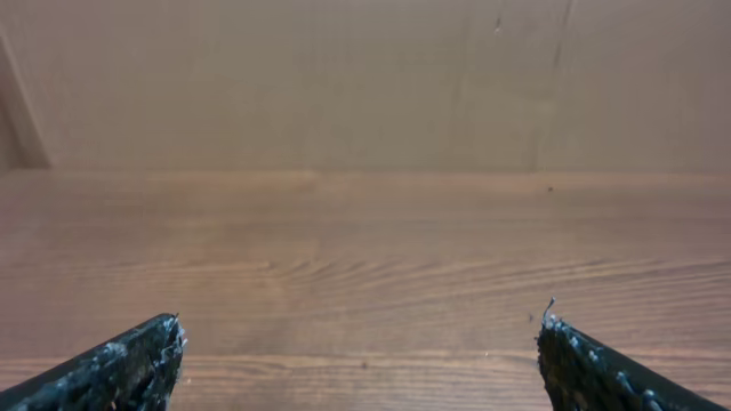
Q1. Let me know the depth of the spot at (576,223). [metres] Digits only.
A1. 0.483

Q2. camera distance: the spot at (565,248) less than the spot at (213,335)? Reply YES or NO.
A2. NO

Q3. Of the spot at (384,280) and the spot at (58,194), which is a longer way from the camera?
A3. spot at (58,194)

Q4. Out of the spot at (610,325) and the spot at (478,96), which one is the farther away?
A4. spot at (478,96)

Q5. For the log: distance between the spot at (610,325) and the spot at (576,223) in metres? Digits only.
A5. 0.186

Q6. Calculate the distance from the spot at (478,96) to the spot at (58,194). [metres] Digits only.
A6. 0.642

